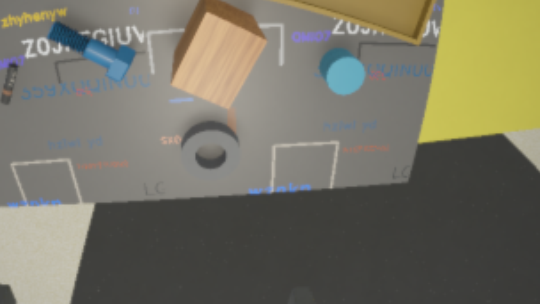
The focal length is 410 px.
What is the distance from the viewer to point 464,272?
74.9 cm

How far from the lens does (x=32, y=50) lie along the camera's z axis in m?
0.34

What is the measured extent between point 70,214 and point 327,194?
104.2cm

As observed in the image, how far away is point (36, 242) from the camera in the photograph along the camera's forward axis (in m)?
1.51

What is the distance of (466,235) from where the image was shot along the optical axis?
2.730 ft

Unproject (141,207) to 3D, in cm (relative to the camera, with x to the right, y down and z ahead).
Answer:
(-30.5, 13.1, 94.3)

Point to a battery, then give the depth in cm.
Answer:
(9, 84), 34.3 cm

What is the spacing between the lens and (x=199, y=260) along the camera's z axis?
0.80m

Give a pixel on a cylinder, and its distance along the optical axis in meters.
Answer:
(341,72), 0.382 meters

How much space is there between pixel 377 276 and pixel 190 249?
381 mm

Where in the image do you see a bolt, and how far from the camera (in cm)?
(95, 50), 33.1 cm

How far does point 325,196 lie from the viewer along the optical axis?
37.74 inches

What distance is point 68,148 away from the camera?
1.328 ft

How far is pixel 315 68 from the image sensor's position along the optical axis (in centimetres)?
40.5

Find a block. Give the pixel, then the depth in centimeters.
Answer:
(217, 50), 30.0 centimeters

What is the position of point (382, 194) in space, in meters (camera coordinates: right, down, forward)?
(0.269, 0.097, 0.956)
